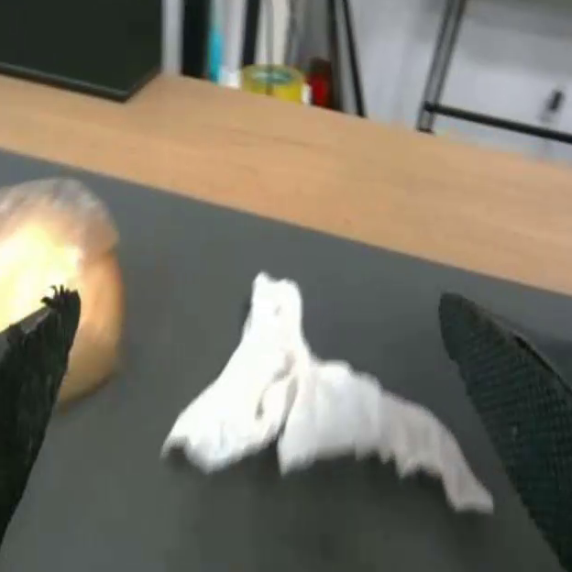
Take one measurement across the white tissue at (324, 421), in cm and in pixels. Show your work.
Actual span ≈ 12.4 cm
Edge pixels: (226, 367), (487, 512)
Span in pixels = √((487 − 226)² + (512 − 367)²) = 299 px
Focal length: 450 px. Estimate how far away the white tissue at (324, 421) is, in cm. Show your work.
Depth = focal length × actual span / span in pixels = 450 × 12.4 / 299 = 18.7 cm
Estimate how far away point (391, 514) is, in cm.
18.8
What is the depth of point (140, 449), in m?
0.192
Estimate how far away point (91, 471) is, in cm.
18.3
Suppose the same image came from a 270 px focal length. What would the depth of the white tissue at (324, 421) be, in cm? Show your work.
Depth = focal length × actual span / span in pixels = 270 × 12.4 / 299 = 11.2 cm
